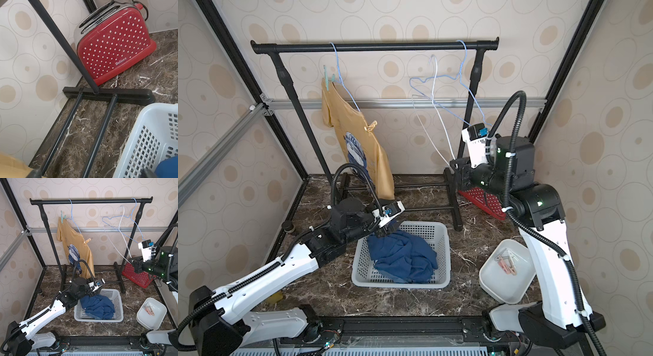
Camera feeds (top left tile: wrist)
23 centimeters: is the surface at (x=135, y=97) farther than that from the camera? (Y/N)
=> Y
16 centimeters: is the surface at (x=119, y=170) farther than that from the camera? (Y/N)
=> Y
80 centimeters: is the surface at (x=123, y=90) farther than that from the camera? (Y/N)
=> N
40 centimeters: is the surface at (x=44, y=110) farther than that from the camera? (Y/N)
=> Y
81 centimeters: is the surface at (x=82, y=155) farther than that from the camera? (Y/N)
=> N
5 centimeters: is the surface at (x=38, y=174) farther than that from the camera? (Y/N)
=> Y
